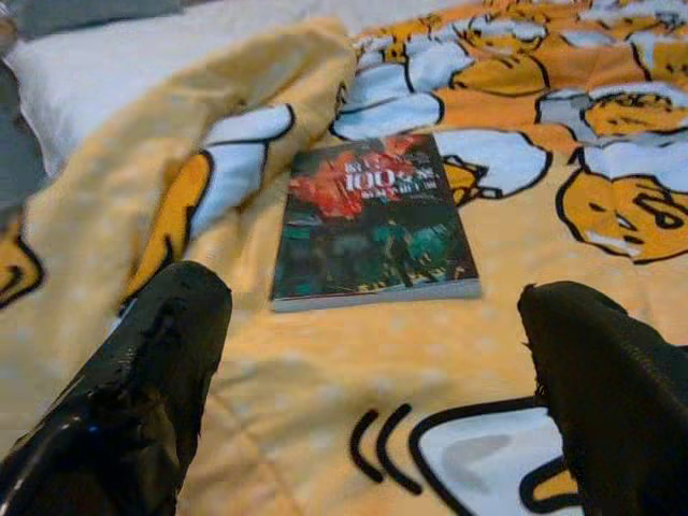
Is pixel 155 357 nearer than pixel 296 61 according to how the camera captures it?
Yes

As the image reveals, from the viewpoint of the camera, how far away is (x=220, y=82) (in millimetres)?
418

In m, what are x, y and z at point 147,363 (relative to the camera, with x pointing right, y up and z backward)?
(-0.029, -0.016, -0.064)

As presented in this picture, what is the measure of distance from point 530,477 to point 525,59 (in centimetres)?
53.5

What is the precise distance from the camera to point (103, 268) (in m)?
0.321

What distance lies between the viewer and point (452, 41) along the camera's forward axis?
2.303 feet

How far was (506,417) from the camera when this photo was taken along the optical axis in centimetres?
21.3

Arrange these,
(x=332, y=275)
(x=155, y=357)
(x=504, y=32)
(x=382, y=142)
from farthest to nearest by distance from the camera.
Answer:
(x=504, y=32), (x=382, y=142), (x=332, y=275), (x=155, y=357)

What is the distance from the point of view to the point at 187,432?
76 millimetres

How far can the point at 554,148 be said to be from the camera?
415 mm

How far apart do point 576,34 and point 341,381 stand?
0.734 m

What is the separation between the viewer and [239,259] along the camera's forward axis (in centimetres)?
32.4

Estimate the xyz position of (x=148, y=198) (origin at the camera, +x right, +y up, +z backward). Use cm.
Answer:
(-15.4, 4.6, -34.4)

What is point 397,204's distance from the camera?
1.151 ft

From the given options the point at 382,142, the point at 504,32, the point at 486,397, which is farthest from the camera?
the point at 504,32

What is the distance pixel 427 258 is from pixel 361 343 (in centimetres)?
8.1

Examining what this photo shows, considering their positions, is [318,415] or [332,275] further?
[332,275]

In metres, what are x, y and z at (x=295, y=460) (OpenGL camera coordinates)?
(-0.025, -0.103, -0.220)

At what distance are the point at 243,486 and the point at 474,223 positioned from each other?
23.6 centimetres

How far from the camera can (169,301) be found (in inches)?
2.99

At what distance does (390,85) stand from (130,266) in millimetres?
393

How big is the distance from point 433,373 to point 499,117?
35.0cm
